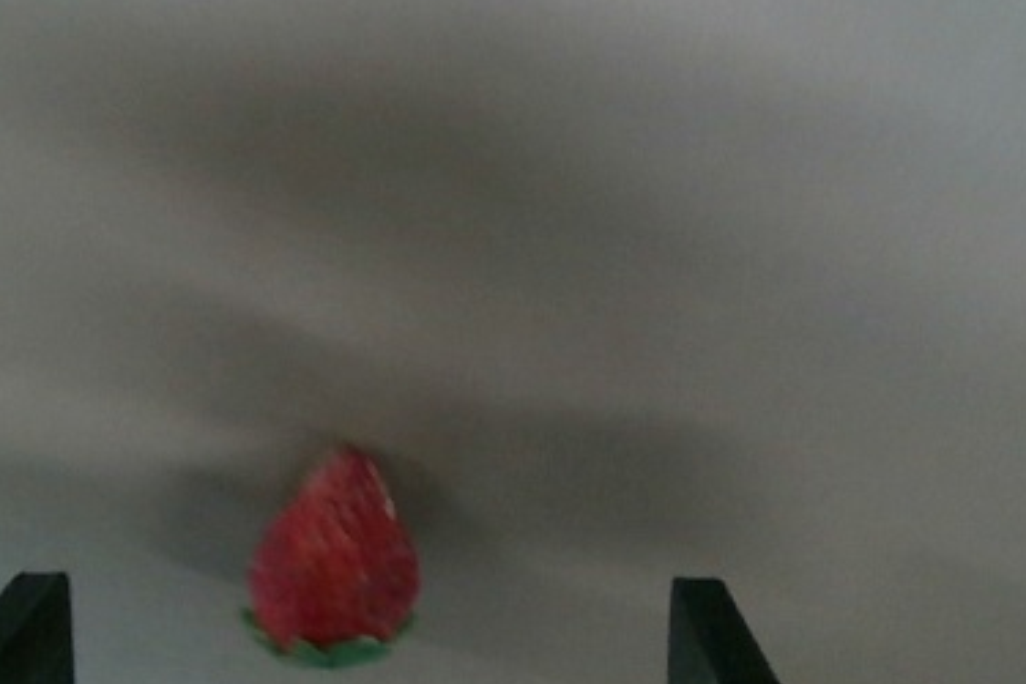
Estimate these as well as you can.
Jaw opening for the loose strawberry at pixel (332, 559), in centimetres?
3.0 centimetres
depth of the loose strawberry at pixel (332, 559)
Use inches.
7.2 inches
